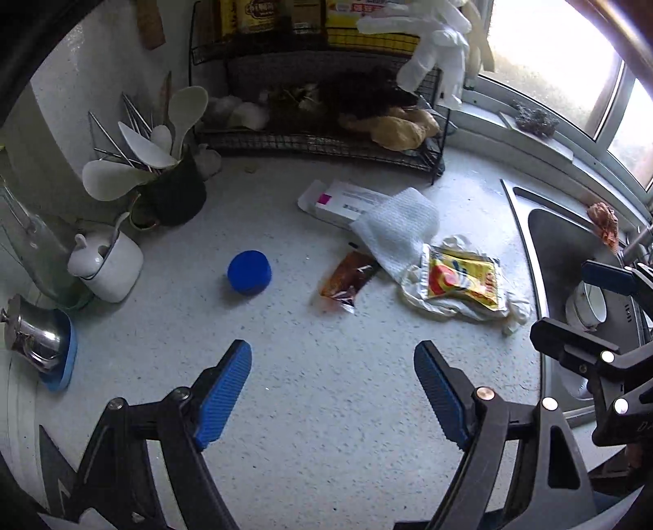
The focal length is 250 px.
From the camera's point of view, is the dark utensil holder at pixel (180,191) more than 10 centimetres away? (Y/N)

Y.

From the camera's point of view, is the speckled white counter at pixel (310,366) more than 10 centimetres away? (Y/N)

Y.

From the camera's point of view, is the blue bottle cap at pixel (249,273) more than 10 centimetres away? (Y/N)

Y.

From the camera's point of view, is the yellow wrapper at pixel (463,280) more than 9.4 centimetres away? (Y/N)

Y.

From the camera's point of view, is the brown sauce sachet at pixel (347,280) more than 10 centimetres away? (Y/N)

Y.

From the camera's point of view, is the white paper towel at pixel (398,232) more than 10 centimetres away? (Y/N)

Y.

